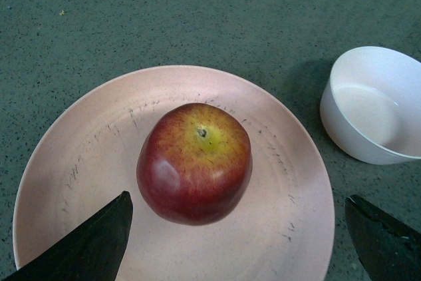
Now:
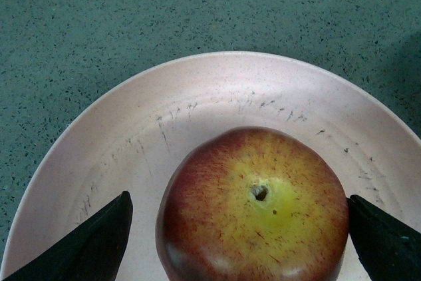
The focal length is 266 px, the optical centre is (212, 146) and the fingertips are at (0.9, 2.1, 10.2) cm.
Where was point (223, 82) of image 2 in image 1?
[177, 86]
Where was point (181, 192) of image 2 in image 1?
[157, 133]
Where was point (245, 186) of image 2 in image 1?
[193, 128]
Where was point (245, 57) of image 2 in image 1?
[193, 69]
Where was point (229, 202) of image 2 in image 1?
[185, 135]
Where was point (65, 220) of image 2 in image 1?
[58, 182]
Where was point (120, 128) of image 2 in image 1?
[101, 117]
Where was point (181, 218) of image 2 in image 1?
[158, 145]
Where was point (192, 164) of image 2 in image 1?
[163, 119]
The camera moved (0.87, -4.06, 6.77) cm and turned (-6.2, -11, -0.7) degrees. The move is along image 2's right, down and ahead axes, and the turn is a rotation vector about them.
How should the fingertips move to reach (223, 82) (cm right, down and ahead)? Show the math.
Match in image 1: (177, 86)
Lens distortion: small
Without the rotation = (177, 86) rotated by (6.2, 11, 0.7) degrees = (229, 55)
Shift in y = 55 − 82 = -27 px
Pixels from centre = 55 − 146 = -91 px
Depth = (focal length × move down − pixels from centre × move ahead) / shift = (266 × (-4.06) − (-91) × 6.77) / (-27) = (-1079.96 − (-616.07)) / (-27) = -463.89 / (-27) = 17.2 cm
Right of the camera = (x − centre x) × depth / focal length = (223 − 212) × 17.2 / 266 = 0.7 cm
Down from the camera = (y − centre y) × depth / focal length = (82 − 146) × 17.2 / 266 = -4.1 cm
From the fingertips = (right, down, depth) − fingertips = (0.7, -4.1, 17.2) − (0.9, 2.1, 10.2) = (-0.2, -6.2, 7.0) cm
Between the fingers? no
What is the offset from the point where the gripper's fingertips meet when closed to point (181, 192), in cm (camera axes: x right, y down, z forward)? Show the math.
Match in image 1: (157, 133)
Lens distortion: small
Without the rotation = (157, 133) rotated by (6.2, 11, 0.7) degrees = (209, 104)
Shift in y = 104 − 192 = -88 px
Pixels from centre = 104 − 146 = -42 px
Depth = (focal length × move down − pixels from centre × move ahead) / shift = (266 × (-4.06) − (-42) × 6.77) / (-88) = (-1079.96 − (-284.34)) / (-88) = -795.62 / (-88) = 9.0 cm
Right of the camera = (x − centre x) × depth / focal length = (181 − 212) × 9.0 / 266 = -1.0 cm
Down from the camera = (y − centre y) × depth / focal length = (192 − 146) × 9.0 / 266 = 1.6 cm
From the fingertips = (right, down, depth) − fingertips = (-1.0, 1.6, 9.0) − (0.9, 2.1, 10.2) = (-1.9, -0.5, -1.2) cm
Between the fingers? maybe
